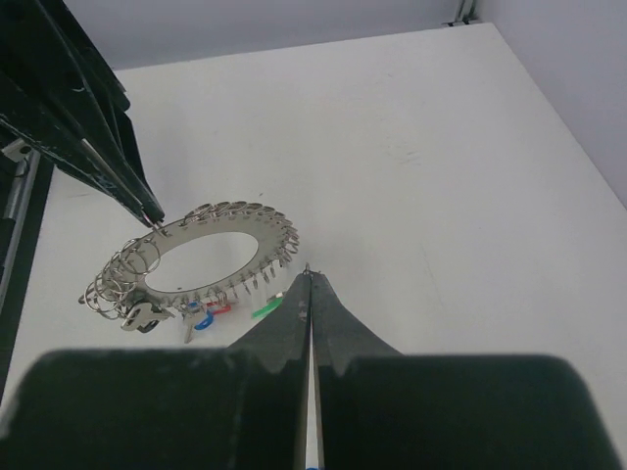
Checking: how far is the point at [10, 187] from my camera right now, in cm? about 48.8 centimeters
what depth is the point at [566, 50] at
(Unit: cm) about 50.0 centimeters
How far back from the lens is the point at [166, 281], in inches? about 16.6 inches
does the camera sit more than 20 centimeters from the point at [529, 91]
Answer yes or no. yes
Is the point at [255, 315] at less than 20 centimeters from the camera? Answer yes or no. no
